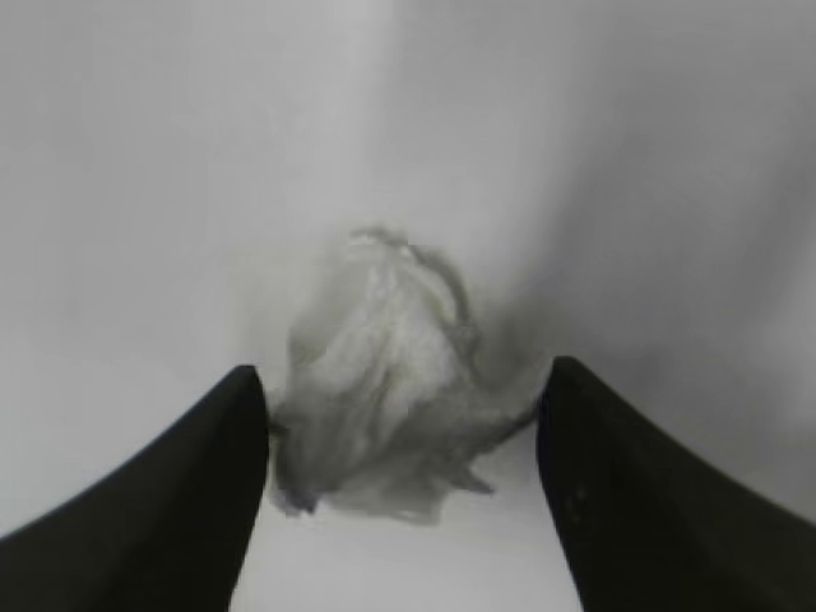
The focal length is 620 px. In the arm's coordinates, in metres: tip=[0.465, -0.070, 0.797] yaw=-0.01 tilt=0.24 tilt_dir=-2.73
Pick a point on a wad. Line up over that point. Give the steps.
Wad: pixel (389, 384)
Spot straight below the gripper: (404, 414)
Gap right in the picture ≈ -0.004 m
Gap up in the picture ≈ 0.005 m
Picture right, in the arm's axes = (cos(yaw), sin(yaw)) = (cos(-0.01), sin(-0.01)) = (1.000, -0.010)
Picture up, in the arm's axes = (-sin(yaw), cos(yaw)) = (0.010, 1.000)
Move = gap right × picture right + gap up × picture up = -0.004 × (1.000, -0.010) + 0.005 × (0.010, 1.000) = (-0.004, 0.005) m
Goal = tip + move = (0.465, -0.070) + (-0.004, 0.005) = (0.461, -0.065) m
Distance to move = √((-0.004)² + 0.005²) = 0.006 m
Lined up to begin with (within 0.02 m)? 0.006 < 0.02, so yes
